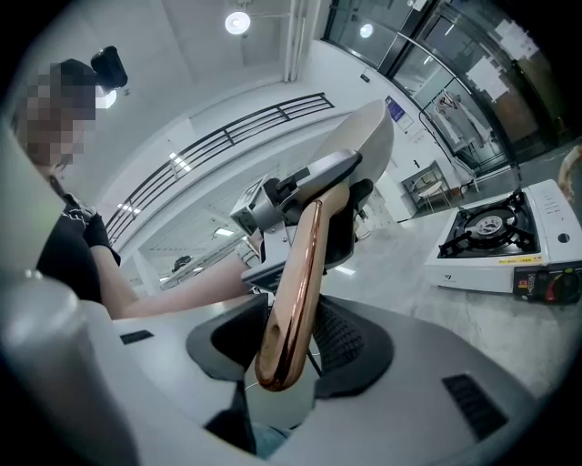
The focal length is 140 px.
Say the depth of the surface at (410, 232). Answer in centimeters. 52.9
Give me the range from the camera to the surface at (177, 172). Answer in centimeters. 205.1
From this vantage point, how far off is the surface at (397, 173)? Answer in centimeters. 223.3
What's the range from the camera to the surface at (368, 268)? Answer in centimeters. 52.6
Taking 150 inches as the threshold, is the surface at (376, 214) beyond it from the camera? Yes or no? No
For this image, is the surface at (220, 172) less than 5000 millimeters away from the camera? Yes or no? Yes
